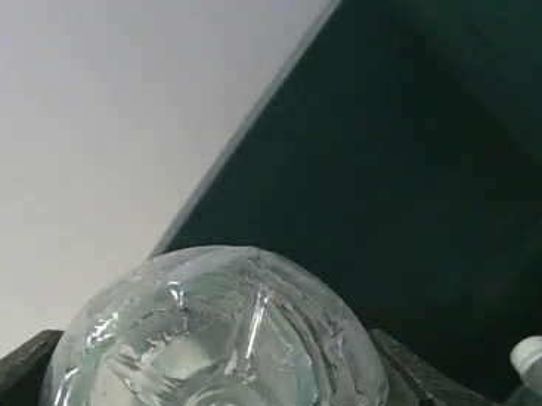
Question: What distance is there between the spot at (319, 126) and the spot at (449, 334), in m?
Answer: Approx. 0.205 m.

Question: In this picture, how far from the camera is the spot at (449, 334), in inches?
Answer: Approx. 19.2 in.

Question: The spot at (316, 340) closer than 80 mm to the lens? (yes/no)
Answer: No.

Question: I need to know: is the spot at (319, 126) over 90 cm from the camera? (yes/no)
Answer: No.

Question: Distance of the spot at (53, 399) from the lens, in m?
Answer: Approx. 0.108 m.

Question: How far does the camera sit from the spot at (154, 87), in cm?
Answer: Approx. 46.5 cm.

